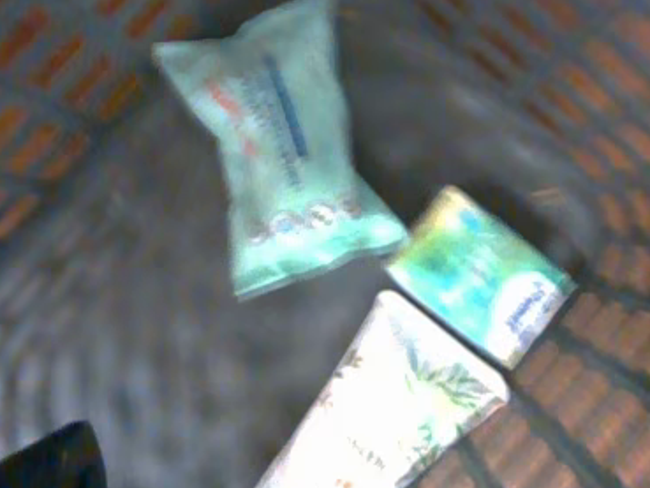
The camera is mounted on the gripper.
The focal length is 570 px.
The range offset of the point at [243, 390] beyond the point at [543, 465] is 84 mm.
The z-distance from the camera to the point at [78, 108] is 254 mm.
The camera sees the point at [587, 18] at a depth of 183 mm.
From where the picture was taken, the point at [425, 321] is about 277 mm away.
Seen from the camera, the point at [428, 391] lies at a depth of 267 mm.
The actual distance between the point at [587, 18] and the point at [423, 73] is close to 108 mm.
